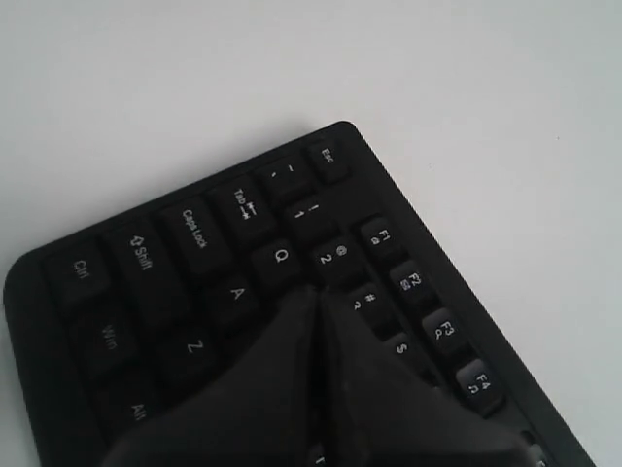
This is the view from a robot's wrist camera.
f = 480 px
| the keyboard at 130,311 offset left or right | 0.058m to the left |
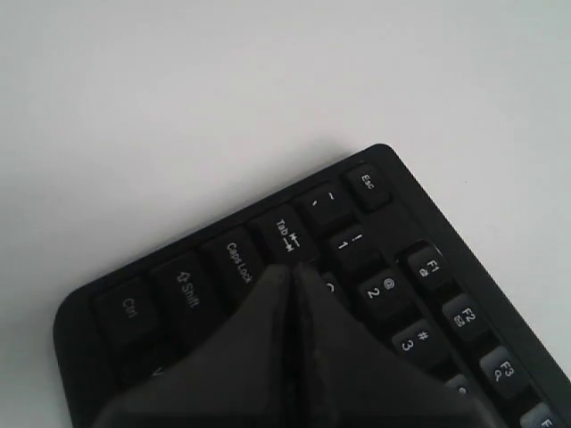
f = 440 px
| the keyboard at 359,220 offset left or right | 0.027m to the right |
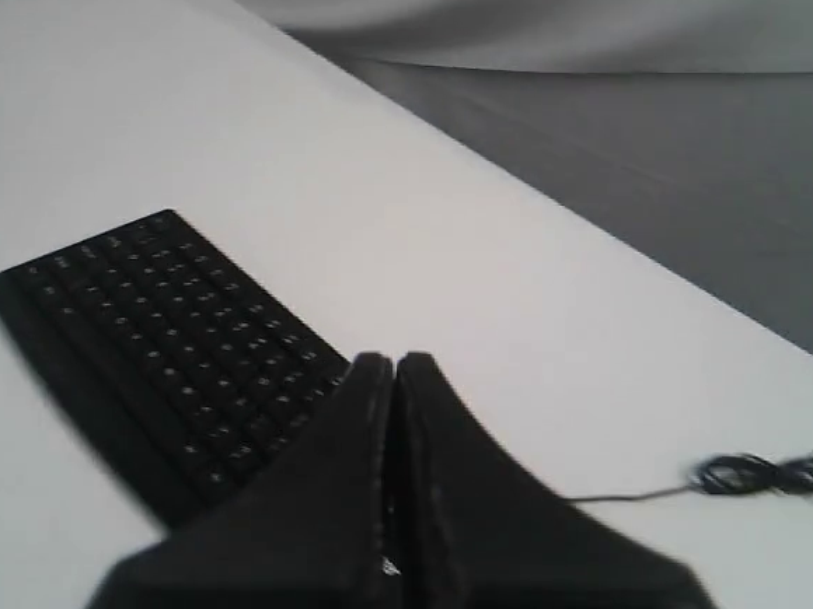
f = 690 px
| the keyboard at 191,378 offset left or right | 0.118m to the left |
